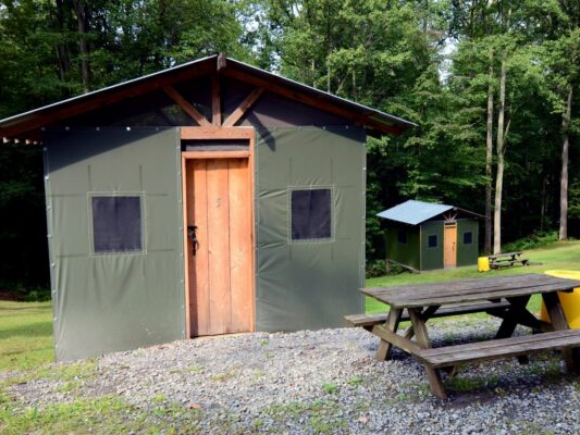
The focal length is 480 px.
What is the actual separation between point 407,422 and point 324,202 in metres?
3.27

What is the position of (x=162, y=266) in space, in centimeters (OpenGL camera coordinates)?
(-155, -60, -590)

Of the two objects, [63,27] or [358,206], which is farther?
[63,27]

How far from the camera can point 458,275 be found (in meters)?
17.5

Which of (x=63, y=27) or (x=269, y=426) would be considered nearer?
(x=269, y=426)

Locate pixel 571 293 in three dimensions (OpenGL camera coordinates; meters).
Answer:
(3.06, -0.82, -5.17)

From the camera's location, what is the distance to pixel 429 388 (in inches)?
162

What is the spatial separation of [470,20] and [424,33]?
385 cm

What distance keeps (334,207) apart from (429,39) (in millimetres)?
21983

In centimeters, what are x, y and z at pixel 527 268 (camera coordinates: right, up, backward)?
(835, -178, -1676)

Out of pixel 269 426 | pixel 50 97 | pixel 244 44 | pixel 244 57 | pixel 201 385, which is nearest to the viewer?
pixel 269 426

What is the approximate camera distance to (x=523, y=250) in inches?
984

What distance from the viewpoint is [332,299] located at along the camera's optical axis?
20.9 ft

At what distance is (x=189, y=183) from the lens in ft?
19.9

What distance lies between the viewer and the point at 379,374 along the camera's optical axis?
4.49 meters

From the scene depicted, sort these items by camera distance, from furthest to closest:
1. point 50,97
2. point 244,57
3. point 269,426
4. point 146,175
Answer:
1. point 244,57
2. point 50,97
3. point 146,175
4. point 269,426

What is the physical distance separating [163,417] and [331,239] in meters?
3.24

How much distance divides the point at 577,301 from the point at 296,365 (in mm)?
3106

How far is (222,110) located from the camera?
604 centimetres

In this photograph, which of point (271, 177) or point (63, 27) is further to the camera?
point (63, 27)

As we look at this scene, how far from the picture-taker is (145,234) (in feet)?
19.2

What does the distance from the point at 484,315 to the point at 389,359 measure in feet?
9.43

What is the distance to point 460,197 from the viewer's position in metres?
28.1
